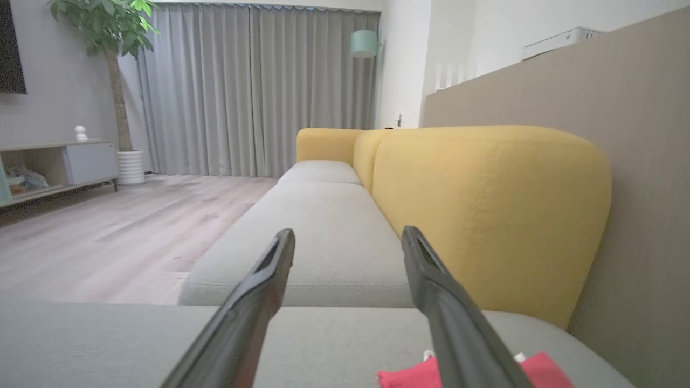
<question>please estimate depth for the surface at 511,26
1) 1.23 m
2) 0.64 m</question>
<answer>1</answer>
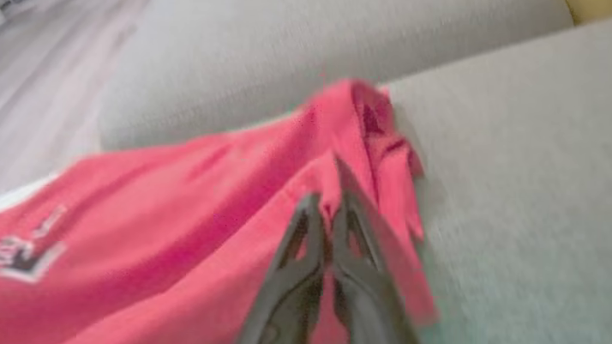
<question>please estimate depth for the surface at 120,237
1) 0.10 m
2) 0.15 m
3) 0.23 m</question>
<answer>3</answer>
